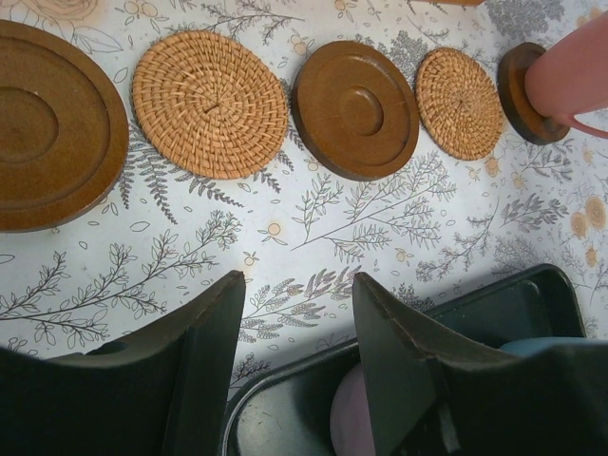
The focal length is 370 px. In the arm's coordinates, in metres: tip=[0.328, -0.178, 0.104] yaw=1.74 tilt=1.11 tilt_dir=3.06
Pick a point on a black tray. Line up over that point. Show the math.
Black tray: pixel (277, 415)
Going straight down, the gripper lands at: (234, 286)
Gap right in the image: about 0.030 m
Gap up in the image: about -0.081 m
Image right, in the arm's axes = (cos(yaw), sin(yaw)) = (cos(1.74), sin(1.74)) = (-0.168, 0.986)
Image up, in the arm's axes = (-sin(yaw), cos(yaw)) = (-0.986, -0.168)
Move = gap right * image right + gap up * image up = 0.030 * (-0.168, 0.986) + (-0.081) * (-0.986, -0.168) = (0.075, 0.043) m
New position = tip + move = (0.328, -0.178) + (0.075, 0.043) = (0.403, -0.135) m
Distance to move = sqrt(0.075^2 + 0.043^2) = 0.086 m
Lined up before moving (within 0.02 m)? 0.086 >= 0.02, so no
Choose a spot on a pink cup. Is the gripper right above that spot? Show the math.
Pink cup: pixel (566, 81)
Going straight down, the gripper lands at: (234, 286)
Gap right in the image: about 0.289 m
Gap up in the image: about 0.188 m
Image right, in the arm's axes = (cos(yaw), sin(yaw)) = (cos(1.74), sin(1.74)) = (-0.168, 0.986)
Image up, in the arm's axes = (-sin(yaw), cos(yaw)) = (-0.986, -0.168)
Move = gap right * image right + gap up * image up = 0.289 * (-0.168, 0.986) + 0.188 * (-0.986, -0.168) = (-0.234, 0.253) m
New position = tip + move = (0.328, -0.178) + (-0.234, 0.253) = (0.094, 0.075) m
Distance to move = sqrt((-0.234)^2 + 0.253^2) = 0.345 m
Lined up (within 0.02 m)? 0.345 >= 0.02, so no
